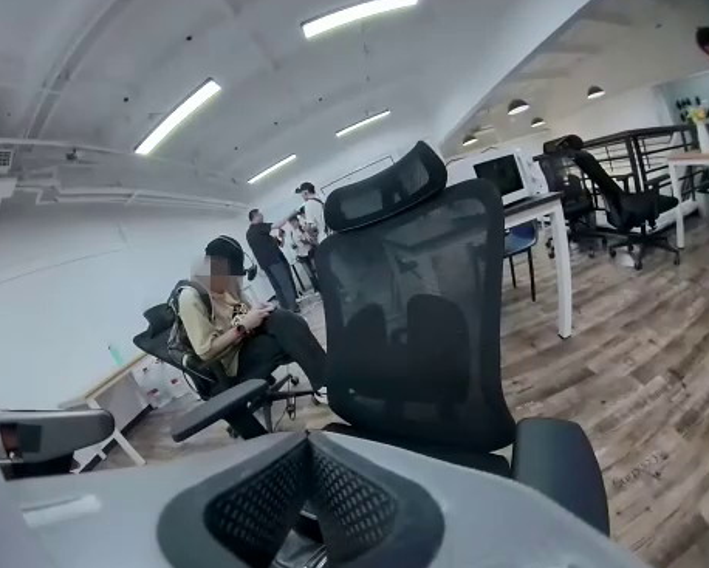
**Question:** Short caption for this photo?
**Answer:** Tilted view of an open office

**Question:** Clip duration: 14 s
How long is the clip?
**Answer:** The clip is 14 s long.

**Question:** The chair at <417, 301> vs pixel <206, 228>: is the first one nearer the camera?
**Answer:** yep

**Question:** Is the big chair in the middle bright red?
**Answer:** No, the big chair in the middle is black.

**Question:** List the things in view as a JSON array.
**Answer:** ["office chairs", "people", "tables", "microwave", "ceiling lights", "pendant lamps", "railing", "wood-look floor", "backpack", "cap"]

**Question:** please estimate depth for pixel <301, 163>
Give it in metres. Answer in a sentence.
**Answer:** Relative to the camera, pixel <301, 163> sits at a depth of 4.712 m.

